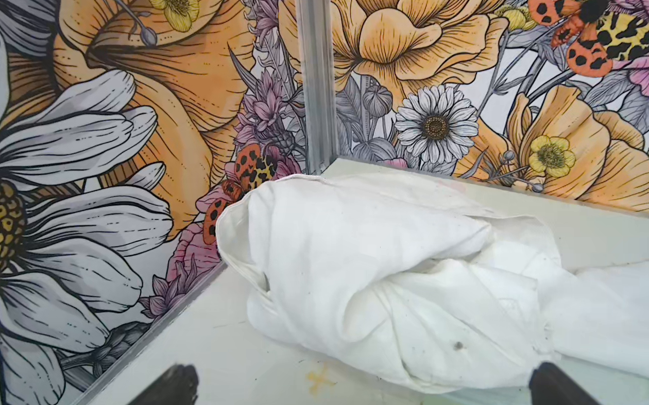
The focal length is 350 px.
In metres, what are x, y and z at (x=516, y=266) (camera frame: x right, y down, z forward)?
(0.188, 0.058, 0.321)

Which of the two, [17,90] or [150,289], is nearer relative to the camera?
[17,90]

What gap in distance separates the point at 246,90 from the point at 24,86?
8.90 inches

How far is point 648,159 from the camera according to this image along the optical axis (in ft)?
1.308

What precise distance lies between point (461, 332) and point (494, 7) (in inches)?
15.11

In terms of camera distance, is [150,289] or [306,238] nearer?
[306,238]

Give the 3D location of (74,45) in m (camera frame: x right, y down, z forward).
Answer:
(-0.185, -0.111, 0.279)

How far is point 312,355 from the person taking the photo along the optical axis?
29.7 centimetres

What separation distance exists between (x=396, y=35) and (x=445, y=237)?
1.122 ft

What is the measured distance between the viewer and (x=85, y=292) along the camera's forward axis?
32.9 centimetres

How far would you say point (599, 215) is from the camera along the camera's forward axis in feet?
1.334

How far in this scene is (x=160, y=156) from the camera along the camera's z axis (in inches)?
14.31

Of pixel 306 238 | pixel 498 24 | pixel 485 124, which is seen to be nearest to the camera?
pixel 306 238

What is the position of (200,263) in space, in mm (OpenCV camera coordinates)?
(-146, 68, 442)

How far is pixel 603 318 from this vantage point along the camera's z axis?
269 mm

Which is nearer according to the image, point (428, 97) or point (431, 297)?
point (431, 297)

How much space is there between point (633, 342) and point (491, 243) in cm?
12.9

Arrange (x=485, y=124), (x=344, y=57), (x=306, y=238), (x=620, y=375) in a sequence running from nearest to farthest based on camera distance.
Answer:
(x=306, y=238) → (x=620, y=375) → (x=485, y=124) → (x=344, y=57)

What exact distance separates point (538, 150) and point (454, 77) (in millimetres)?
154

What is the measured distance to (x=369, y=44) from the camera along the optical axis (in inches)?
20.25

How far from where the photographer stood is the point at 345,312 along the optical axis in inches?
7.99

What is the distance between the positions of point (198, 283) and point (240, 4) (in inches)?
12.35

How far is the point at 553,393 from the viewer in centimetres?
8.2
